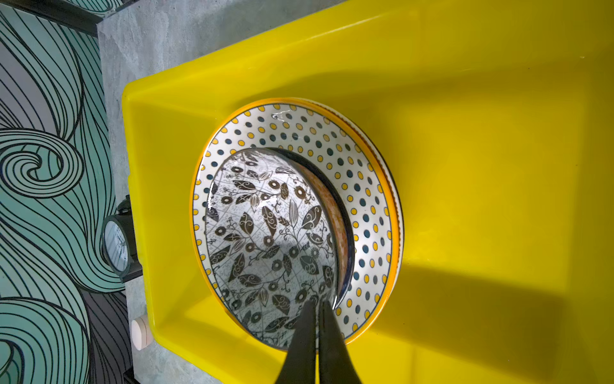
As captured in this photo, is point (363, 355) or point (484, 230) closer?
point (484, 230)

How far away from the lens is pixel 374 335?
0.210 m

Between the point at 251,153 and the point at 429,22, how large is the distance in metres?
0.111

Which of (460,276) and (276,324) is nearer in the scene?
(276,324)

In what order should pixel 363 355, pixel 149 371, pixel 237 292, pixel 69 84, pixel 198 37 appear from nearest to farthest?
pixel 237 292, pixel 363 355, pixel 198 37, pixel 69 84, pixel 149 371

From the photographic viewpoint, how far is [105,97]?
1.368 ft

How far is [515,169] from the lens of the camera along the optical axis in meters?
0.152

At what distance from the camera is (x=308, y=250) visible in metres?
0.169

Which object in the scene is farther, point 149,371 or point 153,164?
point 149,371

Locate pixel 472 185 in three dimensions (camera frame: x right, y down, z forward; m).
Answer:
(0.119, -0.003, 0.164)

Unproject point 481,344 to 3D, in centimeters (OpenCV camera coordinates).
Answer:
(13.3, 11.7, 17.3)

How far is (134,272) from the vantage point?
1.276ft

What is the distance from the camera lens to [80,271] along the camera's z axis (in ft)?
1.470

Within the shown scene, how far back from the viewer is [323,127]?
0.551 ft

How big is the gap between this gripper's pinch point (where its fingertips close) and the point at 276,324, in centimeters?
7.0

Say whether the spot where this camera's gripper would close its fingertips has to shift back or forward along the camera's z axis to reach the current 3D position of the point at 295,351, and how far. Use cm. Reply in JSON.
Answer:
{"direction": "back", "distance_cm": 2.9}

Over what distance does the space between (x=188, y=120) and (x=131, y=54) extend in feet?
0.805

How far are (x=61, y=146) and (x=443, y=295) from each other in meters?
0.656

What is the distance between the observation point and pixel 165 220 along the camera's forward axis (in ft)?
0.752

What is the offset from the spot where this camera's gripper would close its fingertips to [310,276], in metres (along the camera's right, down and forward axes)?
(-0.003, 0.011, 0.069)

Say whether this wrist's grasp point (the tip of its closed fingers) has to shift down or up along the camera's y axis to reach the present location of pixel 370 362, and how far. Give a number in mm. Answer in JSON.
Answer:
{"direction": "down", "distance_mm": 89}

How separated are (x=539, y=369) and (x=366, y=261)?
0.141m

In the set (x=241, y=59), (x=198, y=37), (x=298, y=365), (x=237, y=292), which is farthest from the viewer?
(x=198, y=37)

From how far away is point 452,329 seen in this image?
181 millimetres

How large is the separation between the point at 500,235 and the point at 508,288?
1.50 inches

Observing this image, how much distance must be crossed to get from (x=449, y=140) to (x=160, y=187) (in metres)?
0.274

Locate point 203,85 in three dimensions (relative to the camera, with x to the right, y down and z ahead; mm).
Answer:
(-89, -77, 171)
